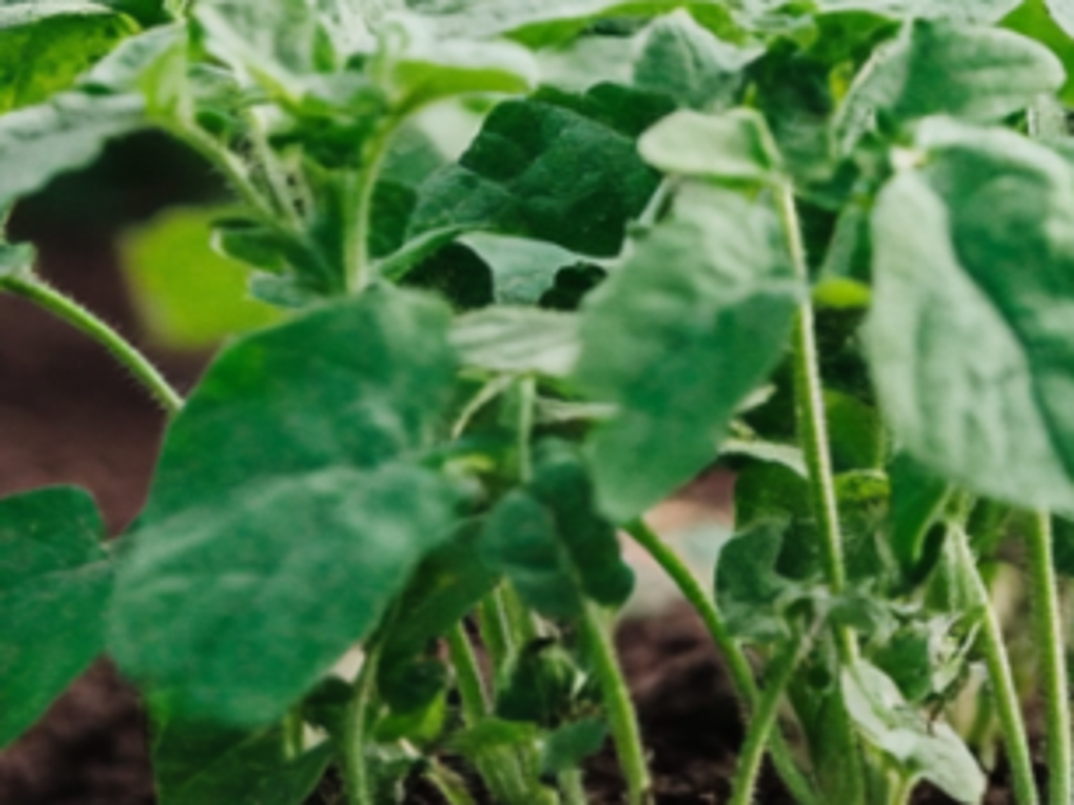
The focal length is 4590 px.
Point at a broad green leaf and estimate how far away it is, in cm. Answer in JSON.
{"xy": [285, 509], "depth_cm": 59.8}
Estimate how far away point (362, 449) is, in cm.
60.5
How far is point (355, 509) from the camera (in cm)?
59.7
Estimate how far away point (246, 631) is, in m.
0.587
